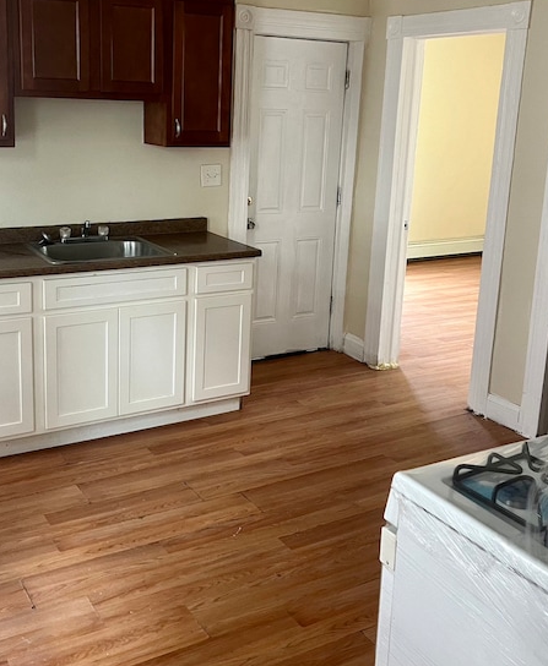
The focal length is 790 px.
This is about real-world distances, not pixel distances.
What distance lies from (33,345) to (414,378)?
241 centimetres

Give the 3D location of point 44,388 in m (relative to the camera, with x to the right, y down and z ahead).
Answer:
(-1.04, 0.25, 3.57)

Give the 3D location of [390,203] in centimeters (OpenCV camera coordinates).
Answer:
(69, -78, 476)

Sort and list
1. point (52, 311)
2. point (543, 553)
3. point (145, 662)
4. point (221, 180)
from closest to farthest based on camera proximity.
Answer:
point (543, 553) → point (145, 662) → point (52, 311) → point (221, 180)

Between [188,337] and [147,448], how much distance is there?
22.8 inches

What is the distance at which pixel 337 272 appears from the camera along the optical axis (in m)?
5.18

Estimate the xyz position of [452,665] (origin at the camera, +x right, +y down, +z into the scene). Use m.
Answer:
(0.35, 0.66, 1.63)

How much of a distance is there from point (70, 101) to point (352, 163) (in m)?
1.87

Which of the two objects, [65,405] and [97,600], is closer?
[97,600]

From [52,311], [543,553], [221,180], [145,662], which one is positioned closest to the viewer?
[543,553]

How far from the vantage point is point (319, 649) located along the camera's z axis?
2.49 m

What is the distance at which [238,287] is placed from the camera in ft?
13.2

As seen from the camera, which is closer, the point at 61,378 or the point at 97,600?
the point at 97,600

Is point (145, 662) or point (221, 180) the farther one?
point (221, 180)

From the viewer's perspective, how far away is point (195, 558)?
9.60 feet

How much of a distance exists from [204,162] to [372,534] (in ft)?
7.45

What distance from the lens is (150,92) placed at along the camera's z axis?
380 cm

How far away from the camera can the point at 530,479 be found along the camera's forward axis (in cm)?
168

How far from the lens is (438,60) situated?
7925 mm

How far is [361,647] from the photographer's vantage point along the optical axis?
252cm

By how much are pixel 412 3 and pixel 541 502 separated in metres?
3.62

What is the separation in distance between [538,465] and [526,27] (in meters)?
2.75

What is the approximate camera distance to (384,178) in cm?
477
